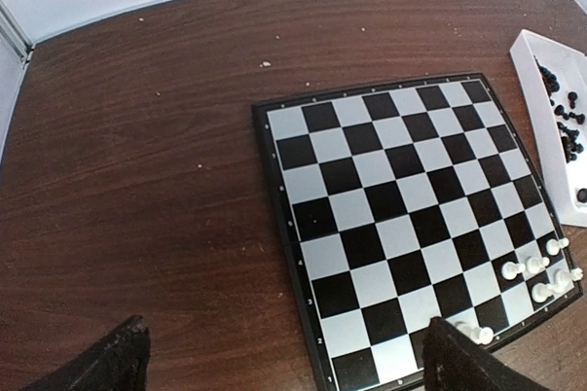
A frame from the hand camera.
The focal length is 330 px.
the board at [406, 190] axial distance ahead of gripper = 18 cm
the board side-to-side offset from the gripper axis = right by 10 cm
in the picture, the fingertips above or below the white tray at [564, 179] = below
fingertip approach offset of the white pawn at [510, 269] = 12 cm
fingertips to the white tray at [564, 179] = 33 cm
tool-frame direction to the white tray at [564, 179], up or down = down
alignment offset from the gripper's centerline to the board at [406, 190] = right by 10 cm / down by 4 cm
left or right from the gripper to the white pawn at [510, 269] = right
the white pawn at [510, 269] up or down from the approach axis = down
